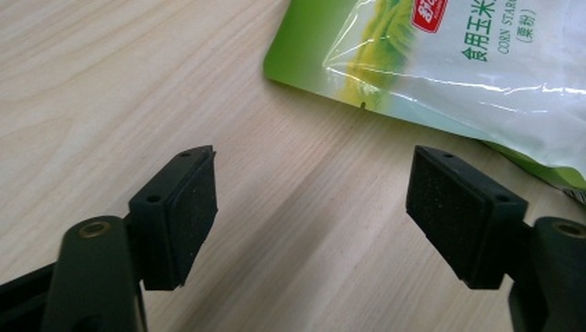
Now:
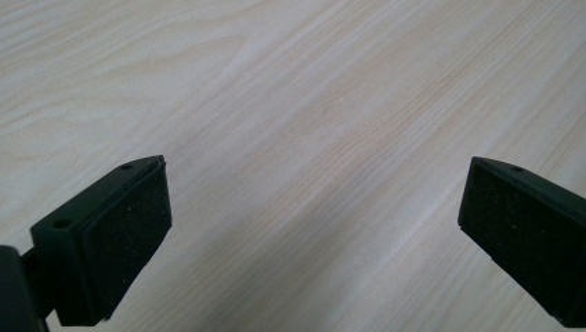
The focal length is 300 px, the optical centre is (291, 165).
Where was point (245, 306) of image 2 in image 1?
out of view
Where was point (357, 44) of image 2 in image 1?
[227, 106]
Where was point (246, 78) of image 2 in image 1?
[77, 174]
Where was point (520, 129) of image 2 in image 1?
hidden
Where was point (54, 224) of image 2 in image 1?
on the gripper
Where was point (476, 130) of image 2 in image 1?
[374, 195]
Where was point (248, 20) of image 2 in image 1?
[79, 91]
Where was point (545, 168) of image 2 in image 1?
hidden
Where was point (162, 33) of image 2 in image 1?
out of view
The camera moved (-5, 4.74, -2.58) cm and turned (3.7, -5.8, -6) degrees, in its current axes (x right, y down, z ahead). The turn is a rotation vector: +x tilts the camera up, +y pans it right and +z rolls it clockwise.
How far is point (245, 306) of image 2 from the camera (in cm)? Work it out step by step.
Match in image 1: out of view, so can't triangulate
Depth: about 11.9 cm
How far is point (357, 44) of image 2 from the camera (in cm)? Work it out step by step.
Match in image 1: (227, 106)
Lens distortion: small
Without the rotation = (227, 106) rotated by (-3.7, 5.8, 6) degrees = (264, 122)
Parallax in x = 264 - 357 = -93 px
Pixels from centre = 264 - 291 = -27 px
Depth = (focal length * move right - pixels from centre * move ahead) / parallax = (300 * (-5) - (-27) * (-2.58)) / (-93) = (-1500 - 69.66) / (-93) = -1569.66 / (-93) = 16.9 cm
